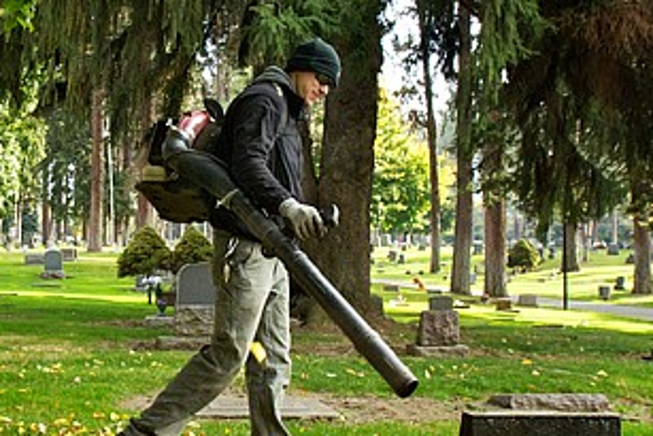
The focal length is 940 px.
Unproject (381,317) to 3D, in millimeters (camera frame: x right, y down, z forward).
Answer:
(852, 1628, 15710)

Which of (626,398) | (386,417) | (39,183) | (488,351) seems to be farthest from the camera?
(39,183)

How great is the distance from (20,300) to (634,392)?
15.1 meters

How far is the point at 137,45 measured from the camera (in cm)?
1390

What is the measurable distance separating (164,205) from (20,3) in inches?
104

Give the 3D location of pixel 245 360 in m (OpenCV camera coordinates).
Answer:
(-0.45, 0.78, 5.14)

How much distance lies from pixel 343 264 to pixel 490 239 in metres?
20.6

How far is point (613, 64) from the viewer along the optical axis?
44.6 ft

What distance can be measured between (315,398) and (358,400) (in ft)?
1.48

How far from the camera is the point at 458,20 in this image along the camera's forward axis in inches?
579

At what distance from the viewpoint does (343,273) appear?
15.0 metres

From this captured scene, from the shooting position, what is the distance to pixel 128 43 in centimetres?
1404

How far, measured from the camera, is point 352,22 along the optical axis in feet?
41.8

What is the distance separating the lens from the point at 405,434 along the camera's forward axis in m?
7.30

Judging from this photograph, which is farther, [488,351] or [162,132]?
[488,351]

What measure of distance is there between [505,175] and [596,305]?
39.1ft

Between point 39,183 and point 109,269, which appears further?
point 39,183

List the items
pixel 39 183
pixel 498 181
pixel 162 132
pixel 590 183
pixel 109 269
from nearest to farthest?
pixel 162 132, pixel 590 183, pixel 498 181, pixel 109 269, pixel 39 183

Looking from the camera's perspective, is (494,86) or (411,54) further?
(411,54)

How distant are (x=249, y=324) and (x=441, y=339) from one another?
9554 mm

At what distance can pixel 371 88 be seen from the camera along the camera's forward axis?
1486 centimetres

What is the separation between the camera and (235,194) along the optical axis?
4.80 meters

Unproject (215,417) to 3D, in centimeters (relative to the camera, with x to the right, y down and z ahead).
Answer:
(-91, 164, 767)
